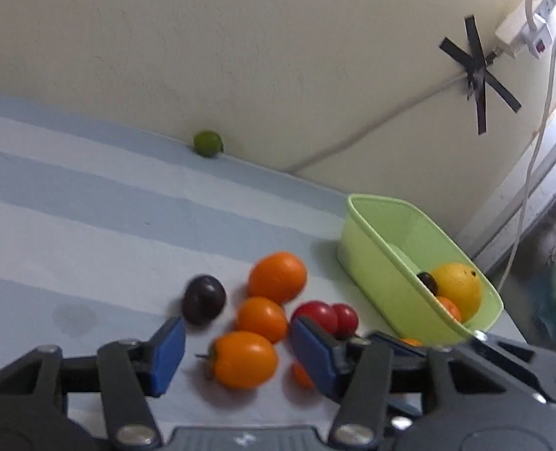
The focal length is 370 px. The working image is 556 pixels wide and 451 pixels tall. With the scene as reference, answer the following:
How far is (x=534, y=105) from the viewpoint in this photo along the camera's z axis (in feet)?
1.706

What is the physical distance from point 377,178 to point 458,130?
0.154 m

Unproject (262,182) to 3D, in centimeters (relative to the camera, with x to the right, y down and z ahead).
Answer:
(-1.6, -4.7, 39.7)

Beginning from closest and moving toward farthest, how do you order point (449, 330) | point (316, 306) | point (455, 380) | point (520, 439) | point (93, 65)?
1. point (520, 439)
2. point (455, 380)
3. point (316, 306)
4. point (449, 330)
5. point (93, 65)

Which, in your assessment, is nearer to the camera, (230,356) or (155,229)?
(230,356)

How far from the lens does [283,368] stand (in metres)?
0.205

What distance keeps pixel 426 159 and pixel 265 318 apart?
0.433 m

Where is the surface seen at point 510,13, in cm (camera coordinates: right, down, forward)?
(32.2, -28.7, 36.6)

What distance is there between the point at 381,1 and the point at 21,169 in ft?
1.268

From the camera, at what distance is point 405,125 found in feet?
1.550

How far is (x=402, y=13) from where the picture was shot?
1.181ft

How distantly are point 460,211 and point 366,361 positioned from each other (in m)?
0.645

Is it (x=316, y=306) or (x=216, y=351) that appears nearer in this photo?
(x=216, y=351)

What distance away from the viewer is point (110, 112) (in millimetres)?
344

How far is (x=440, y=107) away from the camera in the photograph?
0.469m

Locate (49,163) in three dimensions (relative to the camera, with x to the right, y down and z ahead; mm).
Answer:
(-168, -48, 234)

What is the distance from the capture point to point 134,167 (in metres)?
0.292

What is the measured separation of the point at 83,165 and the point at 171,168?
86 mm

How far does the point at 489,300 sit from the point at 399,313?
0.151 m

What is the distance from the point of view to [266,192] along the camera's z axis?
379mm

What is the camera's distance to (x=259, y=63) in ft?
1.190

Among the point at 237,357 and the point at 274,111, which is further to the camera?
the point at 274,111

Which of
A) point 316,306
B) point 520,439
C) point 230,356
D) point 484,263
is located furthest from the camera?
point 484,263
